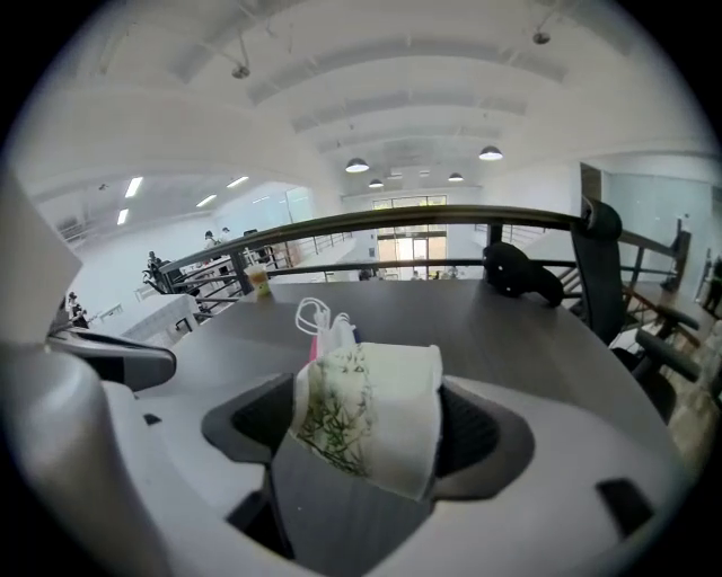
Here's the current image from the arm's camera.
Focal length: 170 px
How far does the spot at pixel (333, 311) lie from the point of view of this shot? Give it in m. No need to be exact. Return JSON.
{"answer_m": 0.50}

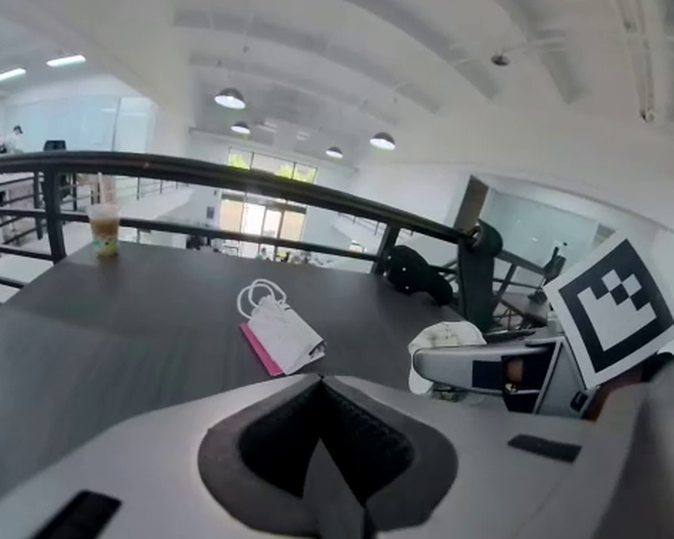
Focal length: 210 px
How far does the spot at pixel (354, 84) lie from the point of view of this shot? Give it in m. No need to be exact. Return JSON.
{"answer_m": 3.98}

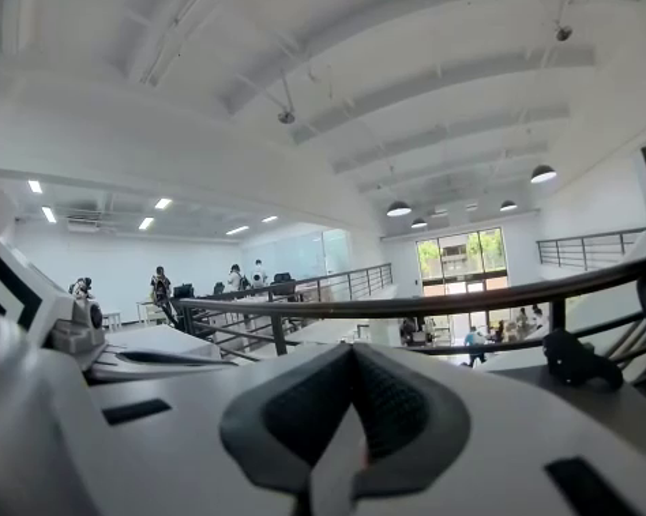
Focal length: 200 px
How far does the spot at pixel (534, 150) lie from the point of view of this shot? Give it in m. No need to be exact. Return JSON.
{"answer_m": 3.13}

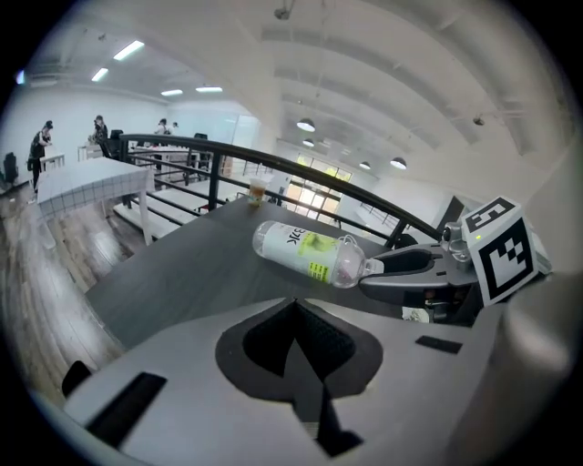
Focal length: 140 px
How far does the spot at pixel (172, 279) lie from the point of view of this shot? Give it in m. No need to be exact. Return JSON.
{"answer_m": 0.22}

